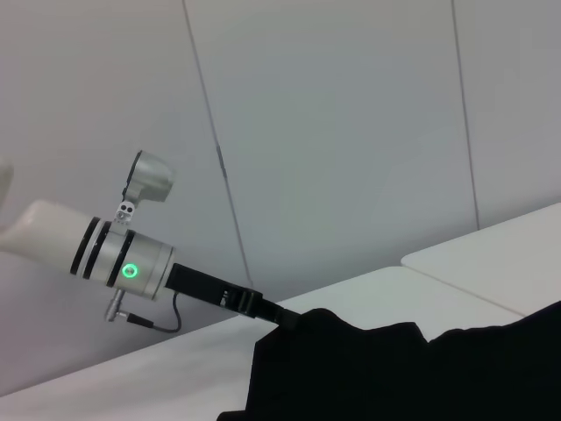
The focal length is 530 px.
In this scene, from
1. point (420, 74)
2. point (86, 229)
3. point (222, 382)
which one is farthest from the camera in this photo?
point (420, 74)

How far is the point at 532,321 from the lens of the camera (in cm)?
53.6

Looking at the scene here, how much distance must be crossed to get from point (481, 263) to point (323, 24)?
398 mm

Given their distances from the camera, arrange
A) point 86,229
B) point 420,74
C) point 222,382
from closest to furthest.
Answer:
point 86,229, point 222,382, point 420,74

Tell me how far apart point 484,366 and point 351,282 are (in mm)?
302

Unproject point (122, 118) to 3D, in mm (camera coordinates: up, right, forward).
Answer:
(121, -212, 692)

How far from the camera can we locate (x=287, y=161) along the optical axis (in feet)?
2.537

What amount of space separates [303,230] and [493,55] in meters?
0.407

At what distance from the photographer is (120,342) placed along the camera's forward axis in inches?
28.66

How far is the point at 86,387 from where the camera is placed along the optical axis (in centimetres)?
62.4

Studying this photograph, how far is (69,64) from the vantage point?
0.660 metres

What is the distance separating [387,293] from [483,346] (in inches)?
8.02

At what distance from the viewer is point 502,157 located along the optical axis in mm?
887

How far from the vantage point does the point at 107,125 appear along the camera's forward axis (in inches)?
27.07

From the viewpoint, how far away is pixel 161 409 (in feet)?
1.784

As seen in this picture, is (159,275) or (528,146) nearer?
(159,275)

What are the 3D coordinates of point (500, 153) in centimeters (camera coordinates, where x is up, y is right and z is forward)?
(9.8, 35.4, 88.3)

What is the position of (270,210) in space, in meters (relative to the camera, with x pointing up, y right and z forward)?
(0.003, -0.023, 0.780)

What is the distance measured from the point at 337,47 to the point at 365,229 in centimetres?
27.7

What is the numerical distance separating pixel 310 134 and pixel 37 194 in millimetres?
375

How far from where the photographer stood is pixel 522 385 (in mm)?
446
